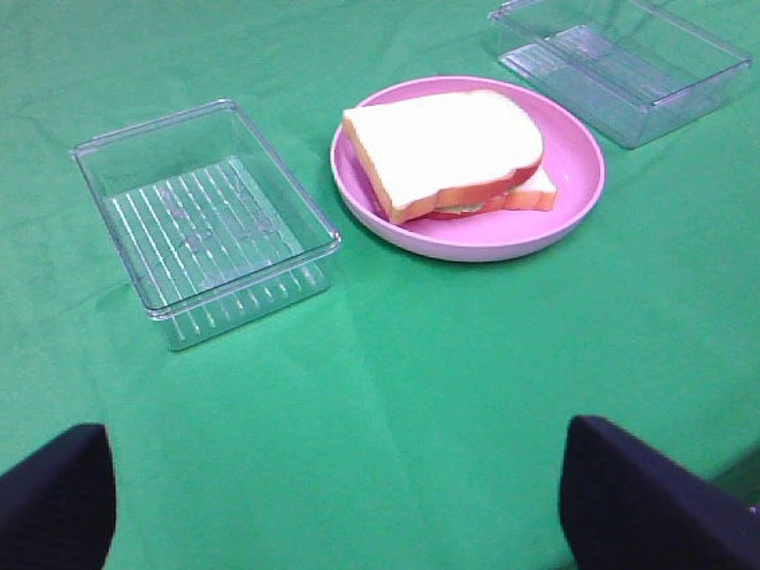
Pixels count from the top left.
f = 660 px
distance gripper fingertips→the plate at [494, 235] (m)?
0.40 meters

